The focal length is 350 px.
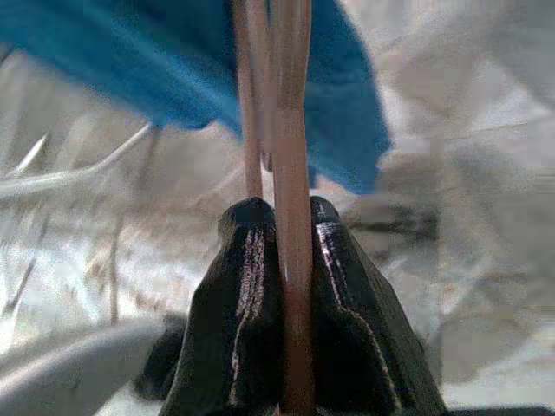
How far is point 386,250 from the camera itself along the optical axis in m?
0.676

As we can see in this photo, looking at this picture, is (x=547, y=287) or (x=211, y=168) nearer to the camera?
(x=547, y=287)

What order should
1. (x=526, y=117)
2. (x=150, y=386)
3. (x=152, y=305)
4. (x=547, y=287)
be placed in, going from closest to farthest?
(x=150, y=386) < (x=547, y=287) < (x=526, y=117) < (x=152, y=305)

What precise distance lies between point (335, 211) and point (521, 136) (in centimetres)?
70.8

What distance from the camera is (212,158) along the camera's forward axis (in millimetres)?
907

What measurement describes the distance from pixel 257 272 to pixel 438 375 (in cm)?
66.8

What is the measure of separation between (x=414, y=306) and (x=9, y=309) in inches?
50.61

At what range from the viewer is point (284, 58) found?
0.062 meters

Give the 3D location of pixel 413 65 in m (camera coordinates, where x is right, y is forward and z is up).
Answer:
(0.303, 0.783, 0.308)

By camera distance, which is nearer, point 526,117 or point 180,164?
point 526,117

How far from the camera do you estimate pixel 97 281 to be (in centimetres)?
101.2

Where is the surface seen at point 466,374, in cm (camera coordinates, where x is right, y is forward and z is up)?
(31.4, 57.9, -28.5)

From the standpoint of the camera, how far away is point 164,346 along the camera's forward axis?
417 millimetres

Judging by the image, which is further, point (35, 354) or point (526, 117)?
point (526, 117)

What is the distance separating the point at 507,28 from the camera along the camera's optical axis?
30.40 inches

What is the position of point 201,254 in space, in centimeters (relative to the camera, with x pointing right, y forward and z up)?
(-18.6, 85.9, -12.6)

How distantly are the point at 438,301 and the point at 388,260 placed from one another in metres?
0.110

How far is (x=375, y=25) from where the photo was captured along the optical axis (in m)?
0.822

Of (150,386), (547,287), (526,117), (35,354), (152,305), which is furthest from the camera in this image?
(152,305)

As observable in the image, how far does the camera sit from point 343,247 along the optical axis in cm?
6.7

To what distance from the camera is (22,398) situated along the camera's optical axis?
28.0cm

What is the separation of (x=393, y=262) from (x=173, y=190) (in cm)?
59.3

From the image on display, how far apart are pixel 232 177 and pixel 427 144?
17.44 inches
